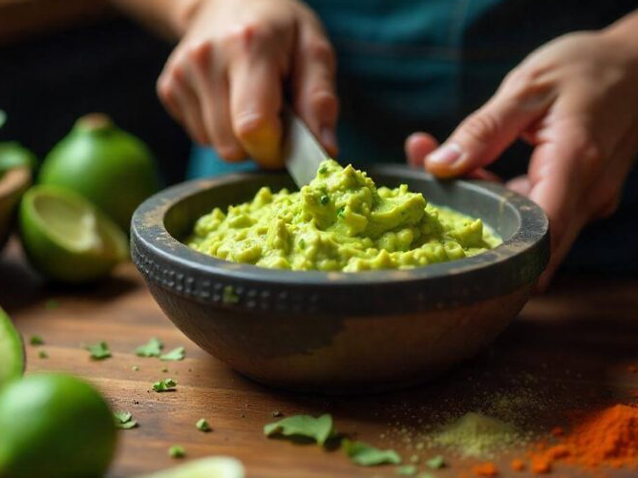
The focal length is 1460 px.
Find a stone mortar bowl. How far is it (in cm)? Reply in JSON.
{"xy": [339, 303], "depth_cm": 61.5}
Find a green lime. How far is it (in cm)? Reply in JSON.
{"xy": [102, 167], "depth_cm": 87.2}
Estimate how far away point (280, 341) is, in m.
0.632
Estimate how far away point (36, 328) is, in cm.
76.3
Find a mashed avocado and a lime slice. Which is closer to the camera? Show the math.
Mashed avocado: pixel (339, 228), depth ≈ 67.3 cm
Lime slice: pixel (68, 236), depth ≈ 83.3 cm
Comparison: 67.3 < 83.3
Closer to the camera: mashed avocado
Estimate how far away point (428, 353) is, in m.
0.643
